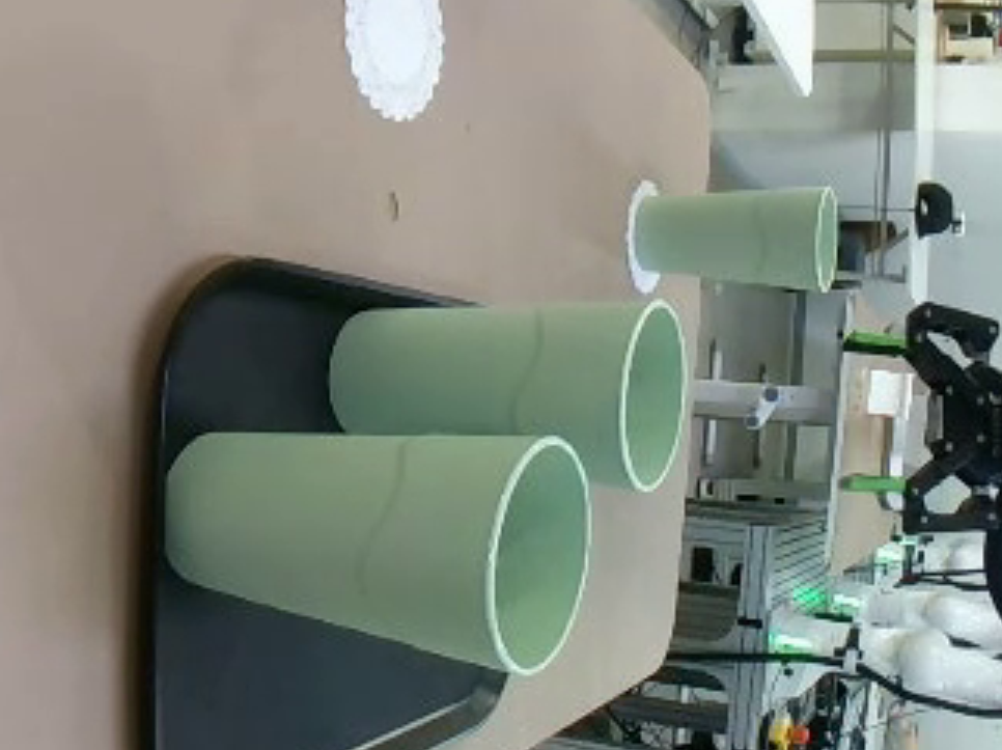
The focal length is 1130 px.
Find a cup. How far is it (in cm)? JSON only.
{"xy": [440, 546], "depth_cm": 37.2}
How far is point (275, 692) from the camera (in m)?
0.521
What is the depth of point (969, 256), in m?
4.918
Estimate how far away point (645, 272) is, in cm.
95.1
